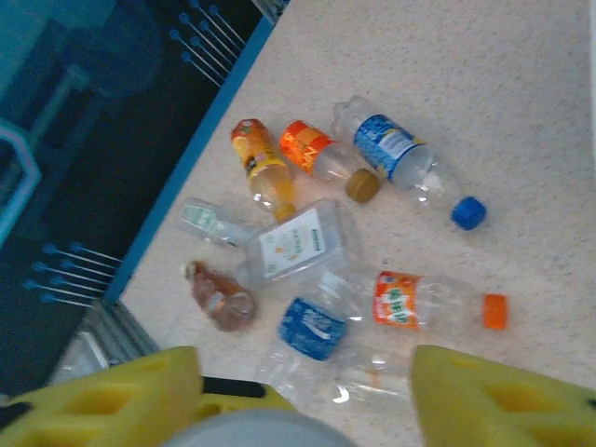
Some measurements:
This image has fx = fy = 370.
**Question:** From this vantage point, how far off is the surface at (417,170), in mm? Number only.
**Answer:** 381

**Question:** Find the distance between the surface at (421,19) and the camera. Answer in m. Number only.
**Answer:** 0.522

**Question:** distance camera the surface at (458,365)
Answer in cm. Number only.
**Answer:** 7.6

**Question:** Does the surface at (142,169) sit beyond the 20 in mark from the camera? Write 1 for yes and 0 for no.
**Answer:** 1

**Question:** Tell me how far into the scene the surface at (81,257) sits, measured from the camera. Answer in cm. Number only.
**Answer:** 70.8

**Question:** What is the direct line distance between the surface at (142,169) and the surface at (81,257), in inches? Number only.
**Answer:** 8.2

